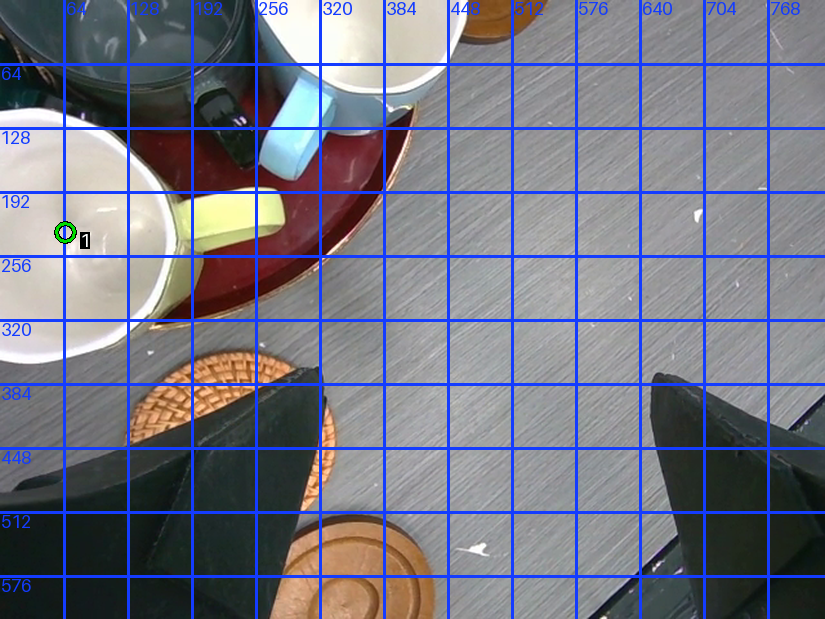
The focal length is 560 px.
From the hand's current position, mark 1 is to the left.
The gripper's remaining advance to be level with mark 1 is 11.5 cm.
